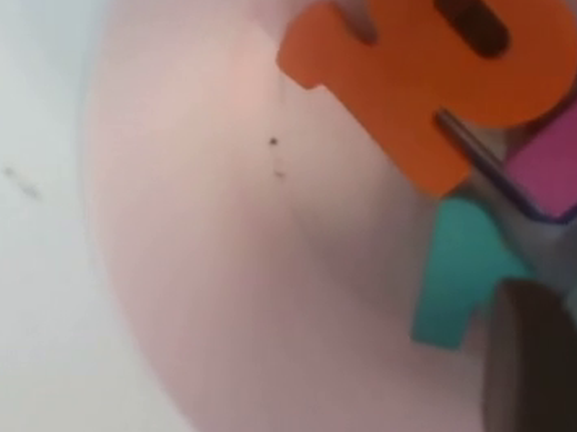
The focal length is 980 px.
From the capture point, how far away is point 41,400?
20.6cm

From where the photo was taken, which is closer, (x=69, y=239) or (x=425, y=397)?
(x=425, y=397)

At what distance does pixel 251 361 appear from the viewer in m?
0.153

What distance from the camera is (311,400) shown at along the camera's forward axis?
15.4 centimetres

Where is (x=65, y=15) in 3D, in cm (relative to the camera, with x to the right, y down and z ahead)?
(-4.2, -3.8, 18.2)

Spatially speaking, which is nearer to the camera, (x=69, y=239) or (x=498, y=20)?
(x=498, y=20)

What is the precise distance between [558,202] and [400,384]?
1.53 inches

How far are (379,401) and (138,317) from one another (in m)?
0.041

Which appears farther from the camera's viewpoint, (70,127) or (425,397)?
(70,127)

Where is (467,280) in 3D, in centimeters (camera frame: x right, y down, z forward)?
(2.9, 1.0, 16.1)

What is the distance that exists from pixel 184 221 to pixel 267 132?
2.4 centimetres

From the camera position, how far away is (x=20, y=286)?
20.0 cm

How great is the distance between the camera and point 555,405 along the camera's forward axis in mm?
86

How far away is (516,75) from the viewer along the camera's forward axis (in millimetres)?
146

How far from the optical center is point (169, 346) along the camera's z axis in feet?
0.483

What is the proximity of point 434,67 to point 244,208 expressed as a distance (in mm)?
39

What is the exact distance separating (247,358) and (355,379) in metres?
0.019

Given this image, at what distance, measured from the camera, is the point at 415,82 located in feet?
0.489

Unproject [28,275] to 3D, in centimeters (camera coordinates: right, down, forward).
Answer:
(-5.2, 1.2, 19.9)

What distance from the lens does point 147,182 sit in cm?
14.7

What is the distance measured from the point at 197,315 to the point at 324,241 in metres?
0.030
